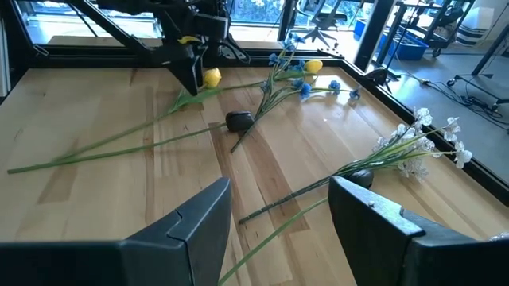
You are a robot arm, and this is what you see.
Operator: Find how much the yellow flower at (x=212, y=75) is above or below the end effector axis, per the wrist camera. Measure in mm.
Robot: Up by 2 millimetres.
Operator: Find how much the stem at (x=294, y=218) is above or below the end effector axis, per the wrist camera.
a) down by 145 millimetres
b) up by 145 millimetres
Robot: a) down by 145 millimetres
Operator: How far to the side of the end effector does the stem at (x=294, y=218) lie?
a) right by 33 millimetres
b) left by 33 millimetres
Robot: a) right by 33 millimetres
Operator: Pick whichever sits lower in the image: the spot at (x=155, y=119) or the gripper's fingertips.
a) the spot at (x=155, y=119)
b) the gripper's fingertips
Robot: b) the gripper's fingertips
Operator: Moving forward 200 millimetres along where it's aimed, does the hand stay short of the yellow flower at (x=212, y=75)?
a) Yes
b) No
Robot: a) Yes
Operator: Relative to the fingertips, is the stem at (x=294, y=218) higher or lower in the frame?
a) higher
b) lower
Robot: b) lower
